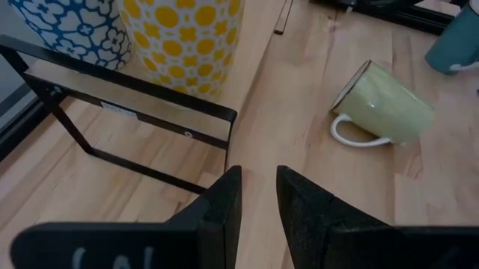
Query: Which way should the end effector shift to line up with the handle at (x=343, y=118), left or right? Use a full sentence.
Result: The lateral correction needed for the handle at (x=343, y=118) is to the right.
Query: Is moving up or moving down in the wrist cam view what aims the gripper at the blue-patterned mug at (x=78, y=26)? Use a full sentence.
Result: In my own camera frame, to point at the blue-patterned mug at (x=78, y=26) I have to go up.
Query: How far must you still advance to be level with the blue-patterned mug at (x=78, y=26)? Use a full sentence.
Result: Looking down the gripper's axis, the fingertips are behind the blue-patterned mug at (x=78, y=26) by 3.7 inches.
Query: lateral delta fingertips to the blue-patterned mug at (x=78, y=26)
Use a full sentence.
Result: Measured left/right from the fingertips, the blue-patterned mug at (x=78, y=26) sits 5.1 inches left.
